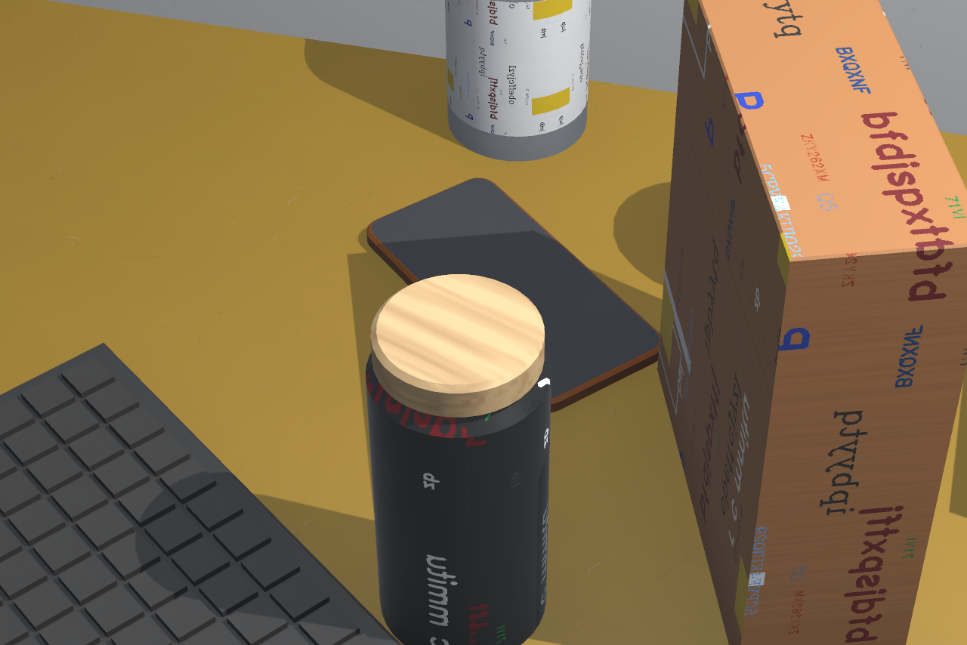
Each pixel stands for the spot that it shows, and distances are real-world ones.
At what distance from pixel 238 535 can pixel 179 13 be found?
0.79 m

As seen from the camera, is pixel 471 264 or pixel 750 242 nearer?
pixel 750 242

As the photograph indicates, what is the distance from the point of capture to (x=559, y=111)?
95.5 cm

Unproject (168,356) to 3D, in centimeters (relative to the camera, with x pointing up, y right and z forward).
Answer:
(-1.5, -13.6, 87.0)

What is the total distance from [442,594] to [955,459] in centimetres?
23.7

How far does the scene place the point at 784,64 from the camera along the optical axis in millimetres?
677

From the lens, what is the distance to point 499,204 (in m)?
0.93

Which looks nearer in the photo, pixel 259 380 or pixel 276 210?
pixel 259 380

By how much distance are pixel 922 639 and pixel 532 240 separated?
0.26 meters

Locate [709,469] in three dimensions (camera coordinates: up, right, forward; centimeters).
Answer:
(-5.5, 8.5, 76.0)

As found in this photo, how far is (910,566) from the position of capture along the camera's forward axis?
0.71 m

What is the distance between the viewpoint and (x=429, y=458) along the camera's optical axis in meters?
0.67

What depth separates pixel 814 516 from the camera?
0.69 m

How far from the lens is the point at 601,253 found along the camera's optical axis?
0.92 m

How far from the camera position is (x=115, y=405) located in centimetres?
82.3

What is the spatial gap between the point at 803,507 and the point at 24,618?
0.29 m

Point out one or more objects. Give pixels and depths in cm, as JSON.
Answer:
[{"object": "phone", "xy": [531, 264], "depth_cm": 90.0}]

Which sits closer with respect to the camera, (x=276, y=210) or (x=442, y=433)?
(x=442, y=433)
